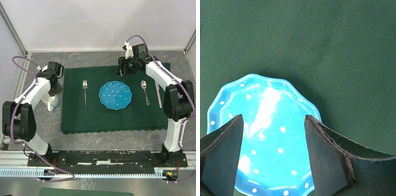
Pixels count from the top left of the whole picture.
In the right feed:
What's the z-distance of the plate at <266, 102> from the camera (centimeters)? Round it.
25 cm
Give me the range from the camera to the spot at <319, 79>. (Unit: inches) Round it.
9 in
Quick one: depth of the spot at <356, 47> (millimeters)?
218 mm
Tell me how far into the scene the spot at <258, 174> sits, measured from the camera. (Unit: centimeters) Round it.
28 cm
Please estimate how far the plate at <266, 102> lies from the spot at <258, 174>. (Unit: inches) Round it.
5 in
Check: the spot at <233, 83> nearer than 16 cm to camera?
no
